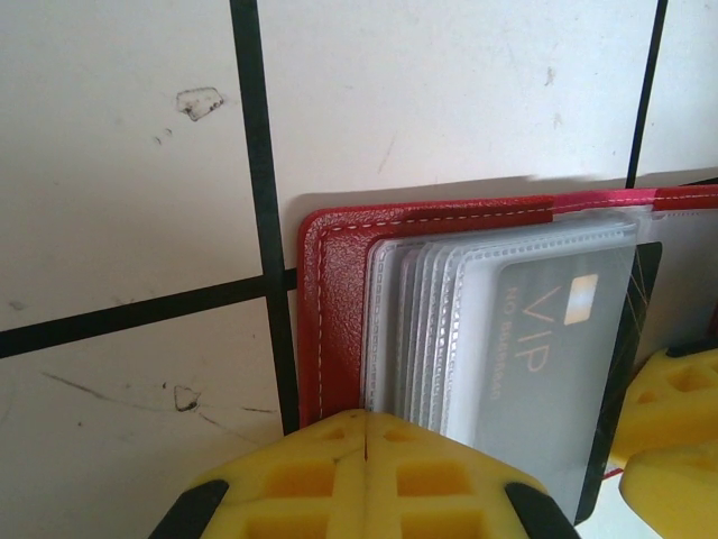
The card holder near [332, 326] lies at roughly 8.2cm from the camera.
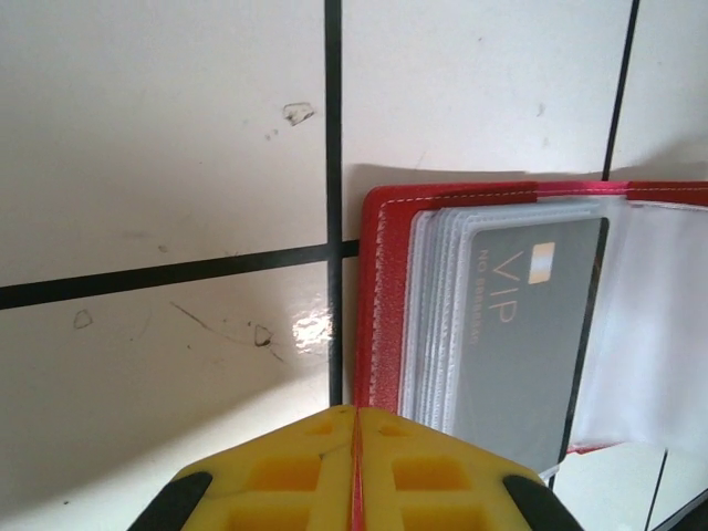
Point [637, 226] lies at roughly 14.0cm from the camera.
